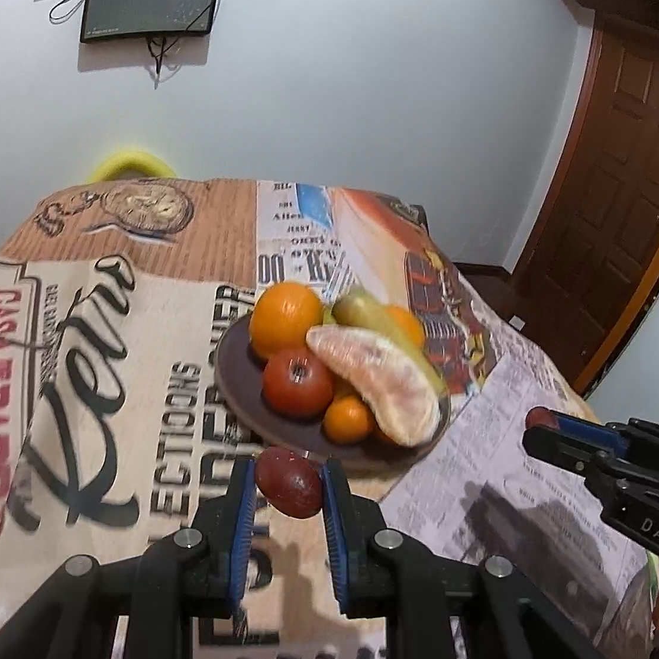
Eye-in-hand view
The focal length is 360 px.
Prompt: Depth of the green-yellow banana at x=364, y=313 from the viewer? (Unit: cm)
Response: Around 25.3 centimeters.

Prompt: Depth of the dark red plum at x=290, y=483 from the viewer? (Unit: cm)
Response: Around 10.8 centimeters.

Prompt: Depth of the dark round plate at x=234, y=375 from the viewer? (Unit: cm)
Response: Around 26.5 centimeters.

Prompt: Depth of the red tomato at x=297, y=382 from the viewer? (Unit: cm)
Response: Around 23.4 centimeters.

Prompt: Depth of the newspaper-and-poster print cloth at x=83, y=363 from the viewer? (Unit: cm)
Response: Around 24.2 centimeters.

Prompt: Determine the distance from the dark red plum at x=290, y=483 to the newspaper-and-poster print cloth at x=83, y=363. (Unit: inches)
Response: Best guess: 8.2 inches.

